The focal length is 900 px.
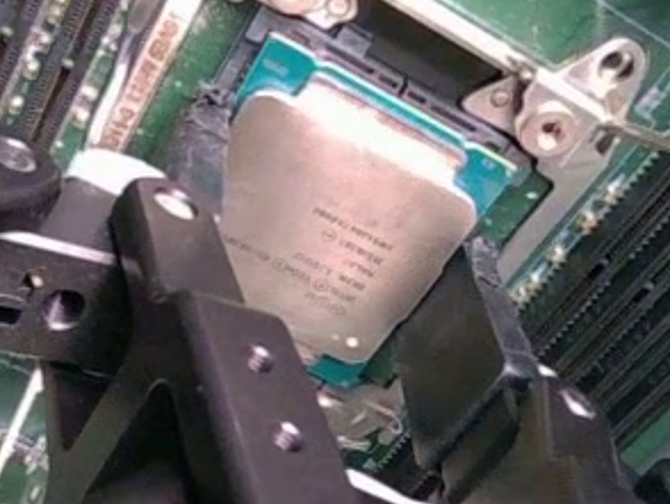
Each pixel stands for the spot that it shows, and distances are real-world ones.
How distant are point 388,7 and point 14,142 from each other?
6.0 cm

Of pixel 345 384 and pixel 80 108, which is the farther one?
pixel 345 384

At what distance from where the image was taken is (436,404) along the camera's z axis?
0.135 metres

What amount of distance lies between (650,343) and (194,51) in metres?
0.099

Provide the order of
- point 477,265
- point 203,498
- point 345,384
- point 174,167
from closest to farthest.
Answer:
point 203,498, point 174,167, point 477,265, point 345,384

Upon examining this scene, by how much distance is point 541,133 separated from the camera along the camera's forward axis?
145 millimetres

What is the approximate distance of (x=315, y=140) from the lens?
141 millimetres

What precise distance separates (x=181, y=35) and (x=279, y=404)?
0.077 meters

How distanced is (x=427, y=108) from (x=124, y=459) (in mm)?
76

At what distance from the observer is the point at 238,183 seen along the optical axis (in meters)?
0.144

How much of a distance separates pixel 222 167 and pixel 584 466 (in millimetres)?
62

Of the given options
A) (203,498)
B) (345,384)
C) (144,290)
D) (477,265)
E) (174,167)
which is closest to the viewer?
(203,498)

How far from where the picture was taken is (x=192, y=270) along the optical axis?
98mm

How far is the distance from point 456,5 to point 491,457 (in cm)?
6.7

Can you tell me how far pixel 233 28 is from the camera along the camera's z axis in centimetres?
13.9

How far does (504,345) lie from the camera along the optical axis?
12.7 cm

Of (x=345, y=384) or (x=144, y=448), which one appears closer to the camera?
(x=144, y=448)

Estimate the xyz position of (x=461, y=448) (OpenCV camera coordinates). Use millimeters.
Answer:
(17, 27, 126)

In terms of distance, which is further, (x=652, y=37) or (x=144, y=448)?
(x=652, y=37)

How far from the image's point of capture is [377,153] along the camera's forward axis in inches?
5.63

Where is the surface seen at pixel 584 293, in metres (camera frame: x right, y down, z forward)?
(0.044, 0.007, 0.166)

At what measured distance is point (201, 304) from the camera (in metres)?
0.089

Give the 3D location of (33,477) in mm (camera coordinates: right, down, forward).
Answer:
(-65, 49, 189)
